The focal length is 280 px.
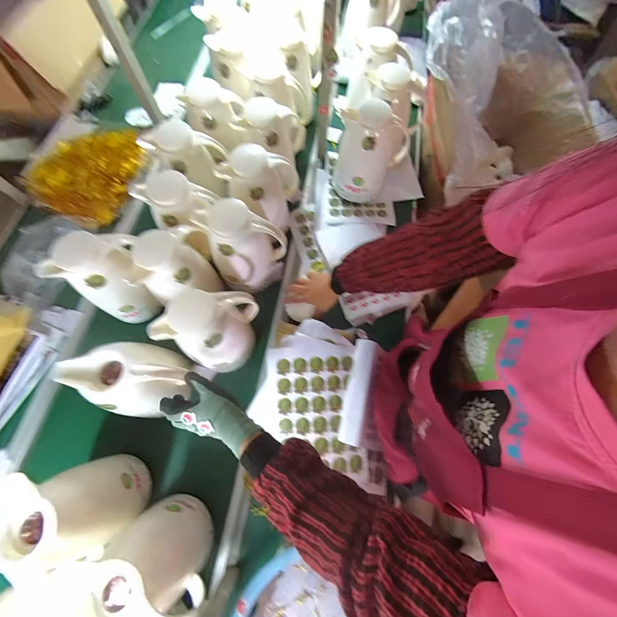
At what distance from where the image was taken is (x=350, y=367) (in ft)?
2.174

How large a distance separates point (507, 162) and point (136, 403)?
159.9 centimetres

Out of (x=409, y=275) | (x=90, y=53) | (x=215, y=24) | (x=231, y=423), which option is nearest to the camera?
(x=231, y=423)

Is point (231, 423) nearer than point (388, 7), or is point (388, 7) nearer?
point (231, 423)

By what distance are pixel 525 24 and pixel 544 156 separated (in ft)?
1.406

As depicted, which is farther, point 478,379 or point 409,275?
point 409,275

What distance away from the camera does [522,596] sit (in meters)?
0.185

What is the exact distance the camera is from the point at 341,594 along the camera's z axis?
0.296m

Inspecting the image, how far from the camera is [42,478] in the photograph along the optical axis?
52.5cm

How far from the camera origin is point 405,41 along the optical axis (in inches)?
45.81

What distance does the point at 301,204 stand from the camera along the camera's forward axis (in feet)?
2.952

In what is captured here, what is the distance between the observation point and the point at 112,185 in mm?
856

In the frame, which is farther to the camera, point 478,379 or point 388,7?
point 388,7

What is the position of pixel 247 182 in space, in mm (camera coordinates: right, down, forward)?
(-147, -302, 681)

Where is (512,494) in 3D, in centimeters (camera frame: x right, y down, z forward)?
(14.7, 13.4, 20.5)

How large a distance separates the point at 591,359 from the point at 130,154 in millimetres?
1151

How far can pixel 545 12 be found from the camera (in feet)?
5.176

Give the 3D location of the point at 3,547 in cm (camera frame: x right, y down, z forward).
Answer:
(-45.0, 35.3, 41.7)

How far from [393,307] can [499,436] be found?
585mm

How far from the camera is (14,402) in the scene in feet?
2.265

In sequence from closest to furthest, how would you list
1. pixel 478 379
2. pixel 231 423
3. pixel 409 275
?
pixel 478 379
pixel 231 423
pixel 409 275

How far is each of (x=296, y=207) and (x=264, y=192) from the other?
0.700ft

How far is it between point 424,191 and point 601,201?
2.681 ft
